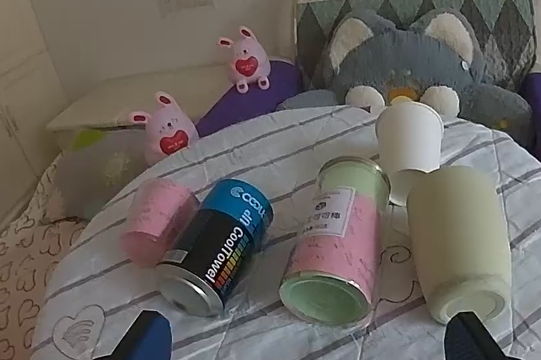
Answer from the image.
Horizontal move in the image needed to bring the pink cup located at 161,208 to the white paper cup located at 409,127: right.
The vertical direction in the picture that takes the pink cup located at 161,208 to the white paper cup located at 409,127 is up.
